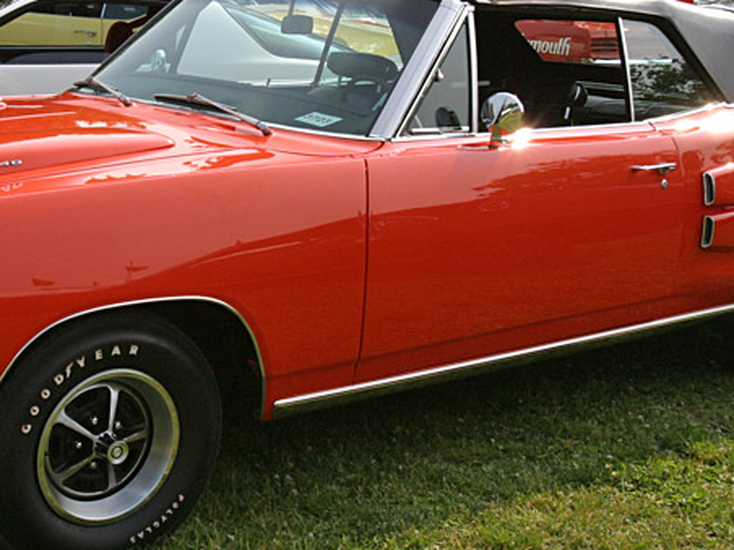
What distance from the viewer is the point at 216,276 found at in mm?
3467

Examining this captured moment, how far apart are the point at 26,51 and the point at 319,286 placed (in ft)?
15.5

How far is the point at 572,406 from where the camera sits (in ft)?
16.9

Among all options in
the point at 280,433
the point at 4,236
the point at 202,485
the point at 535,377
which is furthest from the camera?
the point at 535,377

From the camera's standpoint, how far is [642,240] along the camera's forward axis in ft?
15.2

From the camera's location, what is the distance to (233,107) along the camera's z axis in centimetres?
420

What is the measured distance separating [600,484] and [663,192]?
1.06 meters

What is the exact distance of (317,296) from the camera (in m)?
3.69

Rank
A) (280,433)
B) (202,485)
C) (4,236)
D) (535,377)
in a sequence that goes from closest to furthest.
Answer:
1. (4,236)
2. (202,485)
3. (280,433)
4. (535,377)

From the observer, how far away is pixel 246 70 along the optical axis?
4406 mm

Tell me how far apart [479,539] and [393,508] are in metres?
0.30

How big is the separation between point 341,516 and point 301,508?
0.14 m

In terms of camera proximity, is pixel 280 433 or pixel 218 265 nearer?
pixel 218 265

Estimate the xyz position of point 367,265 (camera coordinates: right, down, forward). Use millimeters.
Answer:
(-1, -30, 3796)

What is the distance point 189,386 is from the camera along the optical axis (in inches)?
138

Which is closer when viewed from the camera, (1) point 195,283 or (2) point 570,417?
(1) point 195,283

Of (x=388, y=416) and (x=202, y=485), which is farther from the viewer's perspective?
(x=388, y=416)

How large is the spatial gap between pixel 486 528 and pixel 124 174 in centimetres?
159

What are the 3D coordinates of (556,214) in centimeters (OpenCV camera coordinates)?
(62, -20, 430)

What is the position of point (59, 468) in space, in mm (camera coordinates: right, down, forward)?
(-837, 526, 3422)

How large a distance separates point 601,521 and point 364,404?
3.70 feet

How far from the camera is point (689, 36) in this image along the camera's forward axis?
16.9 ft

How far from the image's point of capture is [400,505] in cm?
413
